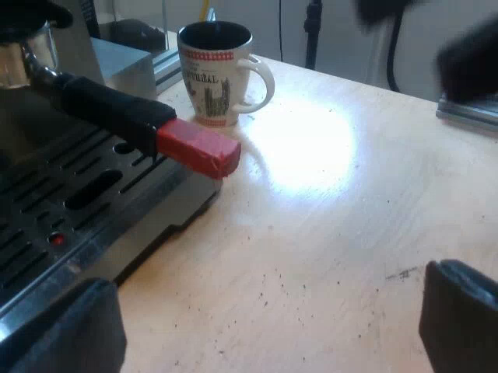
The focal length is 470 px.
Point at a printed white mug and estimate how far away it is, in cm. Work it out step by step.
Location: (218, 70)
Endpoints: (209, 20), (239, 113)
Size in pixels = √((239 - 209)² + (113 - 20)²) = 98 px
Actual size ≈ 10.8 cm
Depth = focal length × actual size / size in pixels = 470 × 10.8 / 98 = 51.8 cm
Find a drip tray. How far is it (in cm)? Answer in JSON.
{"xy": [78, 194], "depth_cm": 37.5}
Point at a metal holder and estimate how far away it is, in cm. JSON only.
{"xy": [24, 58], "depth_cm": 30.3}
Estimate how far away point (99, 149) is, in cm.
41.9
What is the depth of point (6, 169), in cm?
39.3
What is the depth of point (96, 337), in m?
0.104
